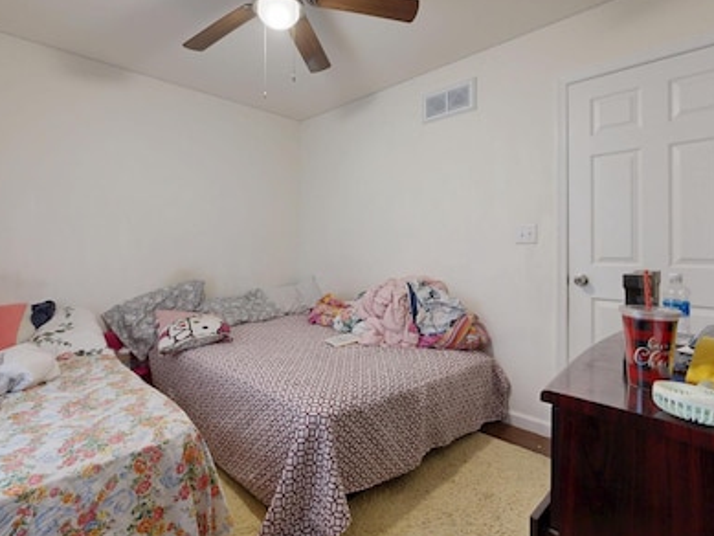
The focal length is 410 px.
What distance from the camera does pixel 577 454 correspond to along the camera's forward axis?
675mm

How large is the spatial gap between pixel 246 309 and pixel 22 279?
1.45 metres

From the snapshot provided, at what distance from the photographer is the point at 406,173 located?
3.10 meters

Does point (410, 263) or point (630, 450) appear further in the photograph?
point (410, 263)

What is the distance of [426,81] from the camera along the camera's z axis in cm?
292

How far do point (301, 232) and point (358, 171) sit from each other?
36.7 inches

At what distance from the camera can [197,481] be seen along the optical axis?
137 centimetres

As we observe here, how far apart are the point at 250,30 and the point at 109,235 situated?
171 centimetres

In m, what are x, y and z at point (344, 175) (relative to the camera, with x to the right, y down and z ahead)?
(-0.13, -0.84, 3.58)

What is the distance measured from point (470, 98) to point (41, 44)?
9.15 feet

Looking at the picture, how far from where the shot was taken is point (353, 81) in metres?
3.04

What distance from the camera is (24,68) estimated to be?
2378 mm

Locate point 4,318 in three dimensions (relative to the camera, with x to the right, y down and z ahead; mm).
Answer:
(-1978, 276, 2210)

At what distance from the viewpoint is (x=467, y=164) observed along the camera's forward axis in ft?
9.00

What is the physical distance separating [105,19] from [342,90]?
167 centimetres

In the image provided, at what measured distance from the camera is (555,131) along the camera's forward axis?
91.9 inches

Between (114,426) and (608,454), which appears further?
(114,426)

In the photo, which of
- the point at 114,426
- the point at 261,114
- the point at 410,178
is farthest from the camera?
the point at 261,114

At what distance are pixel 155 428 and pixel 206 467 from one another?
0.71 ft

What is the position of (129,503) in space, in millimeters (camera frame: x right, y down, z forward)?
(-665, 681, 1195)

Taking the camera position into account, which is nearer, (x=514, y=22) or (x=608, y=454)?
(x=608, y=454)

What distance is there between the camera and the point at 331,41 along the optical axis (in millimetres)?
2417

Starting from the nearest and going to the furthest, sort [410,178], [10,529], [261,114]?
[10,529], [410,178], [261,114]
